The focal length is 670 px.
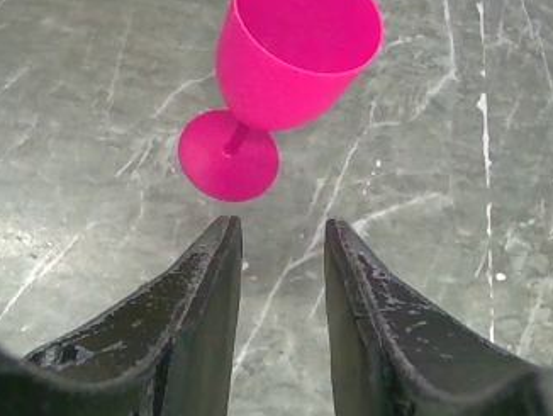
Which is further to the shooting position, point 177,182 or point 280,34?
point 177,182

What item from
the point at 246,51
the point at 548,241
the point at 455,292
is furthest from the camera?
the point at 548,241

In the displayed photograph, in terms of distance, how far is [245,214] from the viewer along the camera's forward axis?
0.471 metres

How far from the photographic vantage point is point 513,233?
540 millimetres

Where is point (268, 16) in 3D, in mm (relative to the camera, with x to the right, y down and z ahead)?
(-5, -114, 388)

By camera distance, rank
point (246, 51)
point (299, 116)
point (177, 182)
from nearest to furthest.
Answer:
1. point (246, 51)
2. point (299, 116)
3. point (177, 182)

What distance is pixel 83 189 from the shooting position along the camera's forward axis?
440mm

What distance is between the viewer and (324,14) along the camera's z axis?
386 millimetres

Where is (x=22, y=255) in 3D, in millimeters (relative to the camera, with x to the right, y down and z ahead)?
(-155, 28, 411)

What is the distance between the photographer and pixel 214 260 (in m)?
0.124

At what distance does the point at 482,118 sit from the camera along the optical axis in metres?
0.583

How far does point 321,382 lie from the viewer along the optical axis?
0.439m

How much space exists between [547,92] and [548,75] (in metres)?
0.023

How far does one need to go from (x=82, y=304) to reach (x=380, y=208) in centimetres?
22.8

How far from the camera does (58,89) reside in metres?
0.463

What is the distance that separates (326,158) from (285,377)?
16.9cm

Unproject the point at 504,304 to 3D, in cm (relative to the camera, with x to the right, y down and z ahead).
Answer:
(17.4, 7.3, 50.9)

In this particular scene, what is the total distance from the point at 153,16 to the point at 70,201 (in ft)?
0.561

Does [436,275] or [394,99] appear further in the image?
[394,99]

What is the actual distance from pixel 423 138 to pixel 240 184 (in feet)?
0.561

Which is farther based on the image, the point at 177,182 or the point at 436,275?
the point at 436,275

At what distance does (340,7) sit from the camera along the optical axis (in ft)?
1.236

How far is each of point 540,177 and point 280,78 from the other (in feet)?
1.101
